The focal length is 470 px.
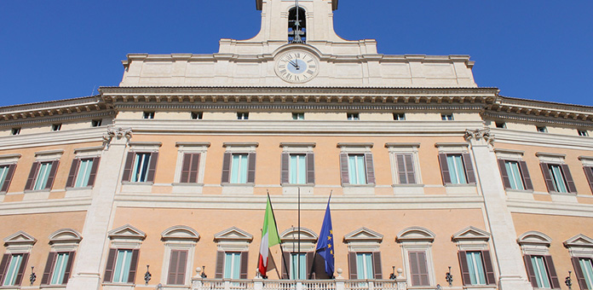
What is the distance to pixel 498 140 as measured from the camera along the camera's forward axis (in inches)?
882

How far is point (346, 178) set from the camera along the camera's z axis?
20.6m

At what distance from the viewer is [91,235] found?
19.1 meters

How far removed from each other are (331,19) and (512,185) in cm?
1255

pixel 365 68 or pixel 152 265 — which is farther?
pixel 365 68

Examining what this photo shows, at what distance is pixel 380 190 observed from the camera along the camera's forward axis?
20.4 m

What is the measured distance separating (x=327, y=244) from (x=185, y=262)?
5.67 metres

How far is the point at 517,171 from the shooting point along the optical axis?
21625 mm

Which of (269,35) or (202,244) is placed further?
(269,35)

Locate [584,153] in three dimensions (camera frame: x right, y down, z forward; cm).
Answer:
(1381, 43, 2277)

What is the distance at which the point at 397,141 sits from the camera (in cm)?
2170

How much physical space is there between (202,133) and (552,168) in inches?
645

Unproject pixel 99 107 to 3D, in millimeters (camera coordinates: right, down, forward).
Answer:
(-9521, -1830, 22875)

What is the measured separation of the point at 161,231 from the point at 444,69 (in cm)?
1548

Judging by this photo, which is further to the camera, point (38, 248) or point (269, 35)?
point (269, 35)

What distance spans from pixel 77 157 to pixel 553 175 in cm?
2197

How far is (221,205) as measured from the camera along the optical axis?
1994cm

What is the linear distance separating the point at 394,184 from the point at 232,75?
31.0ft

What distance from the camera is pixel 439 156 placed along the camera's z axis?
21234mm

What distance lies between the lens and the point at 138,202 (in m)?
20.1

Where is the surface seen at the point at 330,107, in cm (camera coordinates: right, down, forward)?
(159, -175, 2239)
